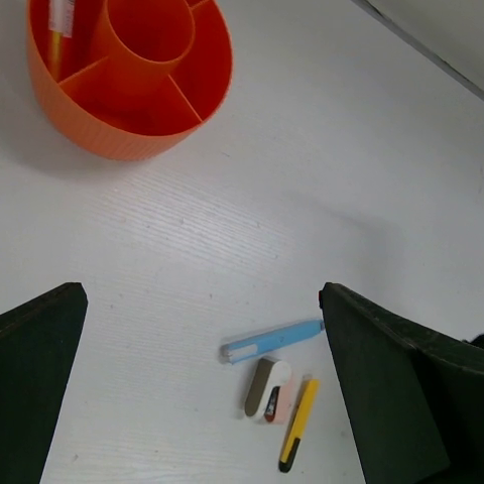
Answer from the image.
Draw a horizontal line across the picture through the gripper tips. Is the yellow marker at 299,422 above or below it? Below
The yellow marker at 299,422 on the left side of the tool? No
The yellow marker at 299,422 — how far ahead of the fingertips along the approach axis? 3.9 cm
